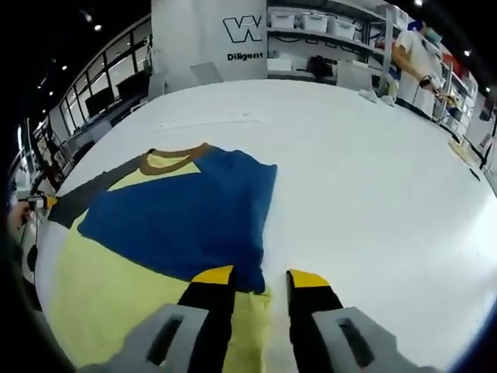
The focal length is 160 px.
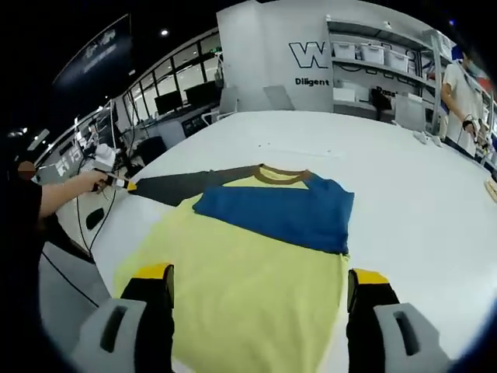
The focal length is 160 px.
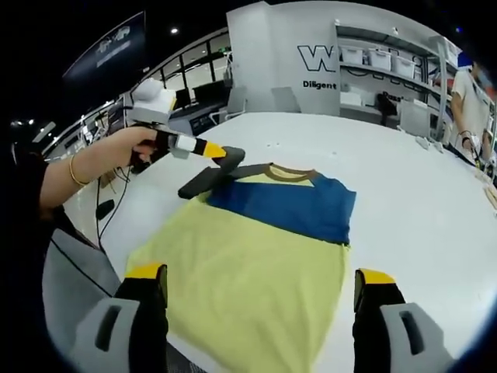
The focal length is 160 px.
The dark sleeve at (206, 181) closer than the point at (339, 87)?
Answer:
Yes
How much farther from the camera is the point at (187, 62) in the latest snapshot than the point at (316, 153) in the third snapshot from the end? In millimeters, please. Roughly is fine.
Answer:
2644
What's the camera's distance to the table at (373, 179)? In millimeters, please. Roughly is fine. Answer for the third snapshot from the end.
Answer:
187
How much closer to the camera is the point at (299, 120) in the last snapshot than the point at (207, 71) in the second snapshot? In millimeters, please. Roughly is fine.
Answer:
1965
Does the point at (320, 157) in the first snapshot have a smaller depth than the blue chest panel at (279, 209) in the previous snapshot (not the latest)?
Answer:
Yes
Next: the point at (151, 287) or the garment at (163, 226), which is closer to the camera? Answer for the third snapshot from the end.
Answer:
point at (151, 287)
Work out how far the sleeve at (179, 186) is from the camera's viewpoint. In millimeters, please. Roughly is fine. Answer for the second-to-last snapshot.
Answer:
408
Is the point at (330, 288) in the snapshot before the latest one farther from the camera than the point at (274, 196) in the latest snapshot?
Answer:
No
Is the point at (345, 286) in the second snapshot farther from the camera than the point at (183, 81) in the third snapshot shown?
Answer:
No
